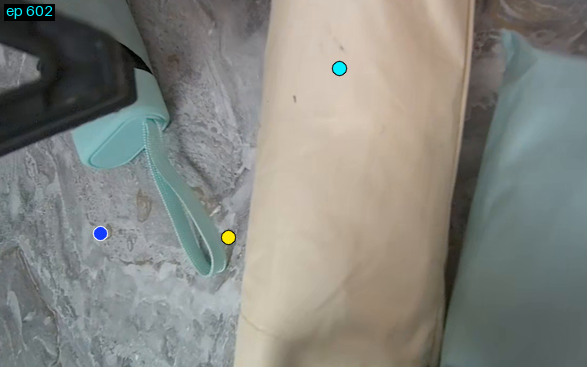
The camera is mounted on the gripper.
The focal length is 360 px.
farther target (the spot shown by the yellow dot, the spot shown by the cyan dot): The spot shown by the yellow dot.
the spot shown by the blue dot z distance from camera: 9.0 inches.
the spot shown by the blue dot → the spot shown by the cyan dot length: 7.5 inches.
